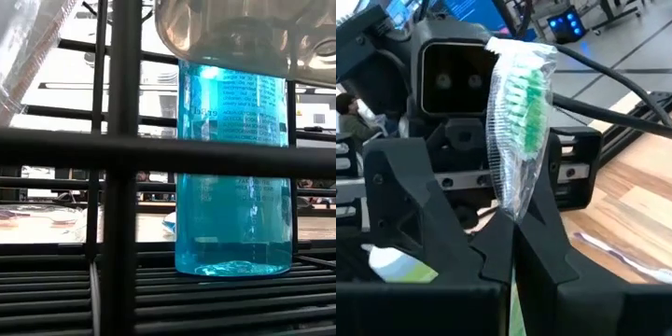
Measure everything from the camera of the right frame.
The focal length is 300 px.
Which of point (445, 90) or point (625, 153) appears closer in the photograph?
point (445, 90)

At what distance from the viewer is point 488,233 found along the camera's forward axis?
3.26 inches

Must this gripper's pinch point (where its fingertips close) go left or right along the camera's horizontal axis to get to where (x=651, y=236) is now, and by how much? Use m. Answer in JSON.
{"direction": "right", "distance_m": 0.223}

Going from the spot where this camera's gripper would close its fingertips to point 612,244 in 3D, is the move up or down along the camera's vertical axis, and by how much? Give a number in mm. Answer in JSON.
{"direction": "down", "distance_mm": 107}

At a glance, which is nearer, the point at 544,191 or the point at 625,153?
the point at 544,191

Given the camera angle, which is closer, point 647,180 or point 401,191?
point 401,191

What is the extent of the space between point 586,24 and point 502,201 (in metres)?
5.49

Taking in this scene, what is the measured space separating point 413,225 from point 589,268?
0.10m

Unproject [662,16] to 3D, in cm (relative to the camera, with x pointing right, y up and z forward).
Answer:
(188.2, 181.2, 374.0)

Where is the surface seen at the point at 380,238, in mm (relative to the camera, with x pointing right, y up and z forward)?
(-65, -37, 154)

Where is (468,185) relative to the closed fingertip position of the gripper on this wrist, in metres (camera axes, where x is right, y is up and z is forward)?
(-0.024, 0.009, 0.068)

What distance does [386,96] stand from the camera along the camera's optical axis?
21.7 centimetres

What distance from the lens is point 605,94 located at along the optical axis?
294.0 cm

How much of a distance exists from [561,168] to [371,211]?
0.12 metres

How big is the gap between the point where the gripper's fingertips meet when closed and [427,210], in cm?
3.5

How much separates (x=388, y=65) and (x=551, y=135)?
126 mm

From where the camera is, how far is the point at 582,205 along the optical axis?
216mm

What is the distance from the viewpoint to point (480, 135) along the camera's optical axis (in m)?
0.18

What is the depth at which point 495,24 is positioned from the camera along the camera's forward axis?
867 millimetres

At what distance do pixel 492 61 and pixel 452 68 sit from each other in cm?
2.3

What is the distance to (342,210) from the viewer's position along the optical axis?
0.540 ft

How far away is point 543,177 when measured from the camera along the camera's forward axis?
0.15 metres

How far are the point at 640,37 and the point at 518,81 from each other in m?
4.08

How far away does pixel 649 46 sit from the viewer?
11.028ft

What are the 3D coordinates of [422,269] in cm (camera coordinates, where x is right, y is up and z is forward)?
(-11.4, -14.1, 41.5)

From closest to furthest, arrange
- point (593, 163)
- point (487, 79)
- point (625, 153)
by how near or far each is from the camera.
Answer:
1. point (487, 79)
2. point (593, 163)
3. point (625, 153)

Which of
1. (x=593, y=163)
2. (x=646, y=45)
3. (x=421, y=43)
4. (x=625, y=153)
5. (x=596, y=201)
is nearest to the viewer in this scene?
(x=421, y=43)
